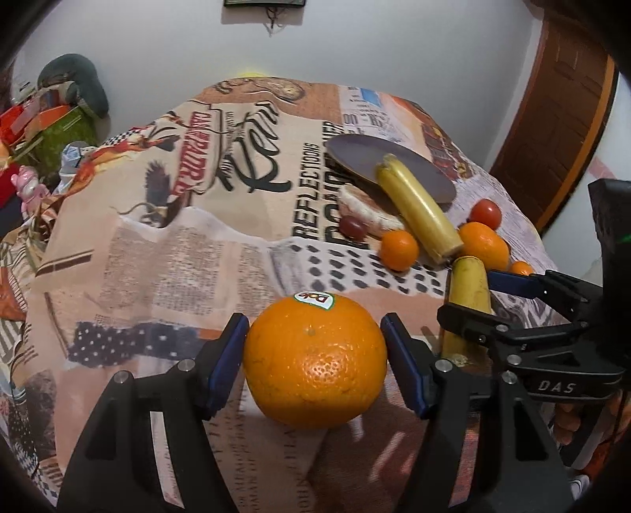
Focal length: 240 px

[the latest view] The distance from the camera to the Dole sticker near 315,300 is 10.2 cm.
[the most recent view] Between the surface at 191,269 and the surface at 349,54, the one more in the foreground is the surface at 191,269.
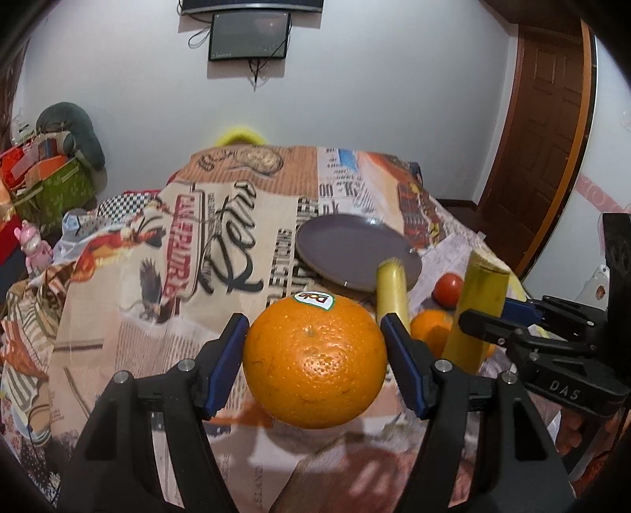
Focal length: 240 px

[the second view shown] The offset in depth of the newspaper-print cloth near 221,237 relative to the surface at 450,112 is -104.6 cm.
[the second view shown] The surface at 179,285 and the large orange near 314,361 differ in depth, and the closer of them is the large orange near 314,361.
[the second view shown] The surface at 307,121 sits 124.7 cm from the camera.
